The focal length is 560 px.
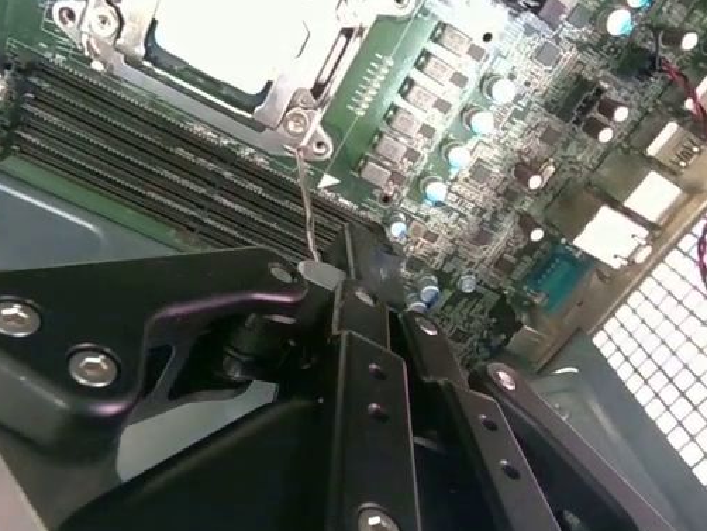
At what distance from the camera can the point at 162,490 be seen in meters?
0.062

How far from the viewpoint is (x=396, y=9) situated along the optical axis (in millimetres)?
189

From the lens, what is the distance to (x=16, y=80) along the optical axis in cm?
17.9

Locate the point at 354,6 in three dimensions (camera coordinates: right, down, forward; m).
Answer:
(0.000, -0.084, 0.184)

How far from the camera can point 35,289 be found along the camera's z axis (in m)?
0.074

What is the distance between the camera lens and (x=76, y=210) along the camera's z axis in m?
0.209

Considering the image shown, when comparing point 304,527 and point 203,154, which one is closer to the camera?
point 304,527

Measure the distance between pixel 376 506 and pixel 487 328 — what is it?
0.645 feet

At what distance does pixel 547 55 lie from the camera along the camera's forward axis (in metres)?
0.201

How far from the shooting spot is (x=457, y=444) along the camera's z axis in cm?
8.8

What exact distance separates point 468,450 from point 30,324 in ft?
0.212

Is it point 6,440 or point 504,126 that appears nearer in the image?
point 6,440

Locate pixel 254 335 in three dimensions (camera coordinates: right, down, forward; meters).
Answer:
(-0.019, 0.013, 0.105)

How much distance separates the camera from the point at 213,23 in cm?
18.0

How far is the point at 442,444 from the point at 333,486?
1.27 inches

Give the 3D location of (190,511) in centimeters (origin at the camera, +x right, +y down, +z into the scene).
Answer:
(-1.9, 2.8, 6.1)

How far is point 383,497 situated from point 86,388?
1.51 inches

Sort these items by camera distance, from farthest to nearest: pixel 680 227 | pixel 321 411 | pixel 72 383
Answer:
pixel 680 227, pixel 321 411, pixel 72 383

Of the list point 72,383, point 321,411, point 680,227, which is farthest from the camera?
point 680,227

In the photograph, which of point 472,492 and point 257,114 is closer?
point 472,492

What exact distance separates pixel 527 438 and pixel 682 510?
84 mm

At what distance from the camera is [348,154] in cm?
21.1

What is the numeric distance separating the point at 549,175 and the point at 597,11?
57 millimetres
